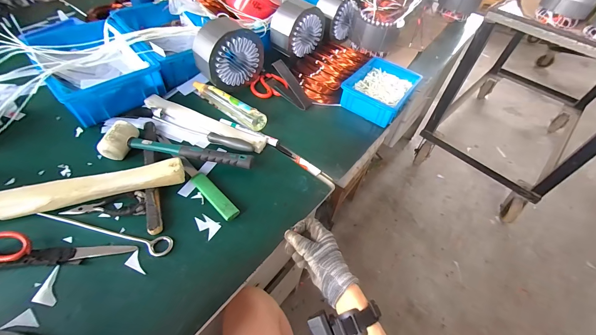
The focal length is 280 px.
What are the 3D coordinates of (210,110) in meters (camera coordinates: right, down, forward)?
(-0.206, -0.135, 0.656)

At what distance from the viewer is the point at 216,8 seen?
74.5 centimetres

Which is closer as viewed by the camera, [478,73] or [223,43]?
[223,43]

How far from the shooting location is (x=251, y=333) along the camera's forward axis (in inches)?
19.48

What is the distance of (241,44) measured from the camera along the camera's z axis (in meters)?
0.63

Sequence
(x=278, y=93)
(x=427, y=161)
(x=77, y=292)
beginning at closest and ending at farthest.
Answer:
1. (x=77, y=292)
2. (x=278, y=93)
3. (x=427, y=161)

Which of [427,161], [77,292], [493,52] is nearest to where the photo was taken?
[77,292]

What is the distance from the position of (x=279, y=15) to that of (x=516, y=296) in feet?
4.43

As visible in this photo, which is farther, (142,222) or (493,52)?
(493,52)

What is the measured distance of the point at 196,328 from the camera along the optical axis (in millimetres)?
371

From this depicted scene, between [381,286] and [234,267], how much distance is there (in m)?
0.87

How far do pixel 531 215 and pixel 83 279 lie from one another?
184.8cm

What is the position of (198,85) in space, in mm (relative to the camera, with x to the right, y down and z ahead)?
(-236, -194, 658)

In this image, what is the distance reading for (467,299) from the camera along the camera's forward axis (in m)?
1.10

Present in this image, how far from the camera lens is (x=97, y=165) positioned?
0.52 metres

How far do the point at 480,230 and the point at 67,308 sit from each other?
1.50 meters

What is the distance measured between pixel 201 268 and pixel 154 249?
0.08 m

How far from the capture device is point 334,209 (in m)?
1.00

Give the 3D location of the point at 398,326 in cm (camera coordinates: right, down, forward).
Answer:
(37.4, 58.9, 102.8)

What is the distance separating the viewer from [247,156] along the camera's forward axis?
51.9cm

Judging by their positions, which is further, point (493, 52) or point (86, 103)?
point (493, 52)

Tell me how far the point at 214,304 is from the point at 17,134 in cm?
53.5

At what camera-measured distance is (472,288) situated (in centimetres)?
112.3
